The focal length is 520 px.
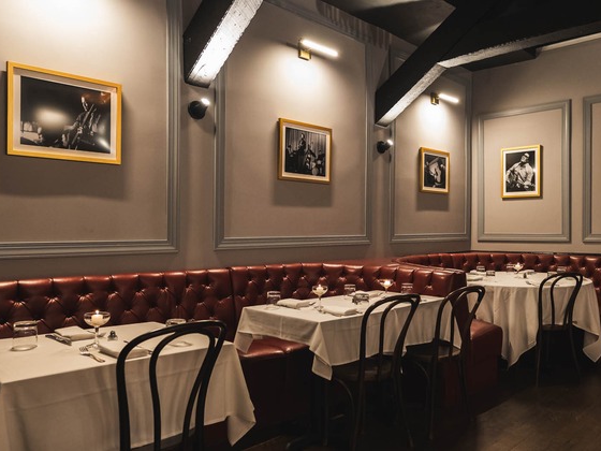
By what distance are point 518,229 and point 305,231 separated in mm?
3151

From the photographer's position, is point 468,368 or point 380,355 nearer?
point 380,355

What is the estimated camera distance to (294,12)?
16.2 feet

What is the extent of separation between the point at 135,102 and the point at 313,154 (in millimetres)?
1788

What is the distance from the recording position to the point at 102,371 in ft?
6.65

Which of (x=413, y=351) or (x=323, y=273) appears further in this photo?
(x=323, y=273)

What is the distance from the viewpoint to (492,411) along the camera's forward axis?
3687 millimetres

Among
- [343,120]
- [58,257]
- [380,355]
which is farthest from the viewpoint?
[343,120]

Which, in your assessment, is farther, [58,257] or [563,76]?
[563,76]

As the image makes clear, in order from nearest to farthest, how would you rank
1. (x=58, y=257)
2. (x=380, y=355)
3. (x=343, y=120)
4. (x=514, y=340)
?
(x=380, y=355) → (x=58, y=257) → (x=514, y=340) → (x=343, y=120)

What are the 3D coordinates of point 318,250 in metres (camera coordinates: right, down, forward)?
(0.18, 0.25, 5.19)

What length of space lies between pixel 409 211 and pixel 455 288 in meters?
2.30

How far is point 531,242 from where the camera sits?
254 inches

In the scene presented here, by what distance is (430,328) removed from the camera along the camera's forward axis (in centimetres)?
353

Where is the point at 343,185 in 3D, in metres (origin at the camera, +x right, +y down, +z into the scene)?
(0.45, -0.42, 5.41)

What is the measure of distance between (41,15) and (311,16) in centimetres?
247

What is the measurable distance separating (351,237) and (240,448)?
8.94 ft

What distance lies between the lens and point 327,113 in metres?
5.28

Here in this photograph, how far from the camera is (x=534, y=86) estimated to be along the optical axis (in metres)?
6.45

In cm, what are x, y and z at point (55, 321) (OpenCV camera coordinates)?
(-149, 59, 332)

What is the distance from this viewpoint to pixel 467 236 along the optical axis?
7.01 metres

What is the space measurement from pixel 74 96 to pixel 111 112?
25 centimetres

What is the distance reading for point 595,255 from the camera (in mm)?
5847
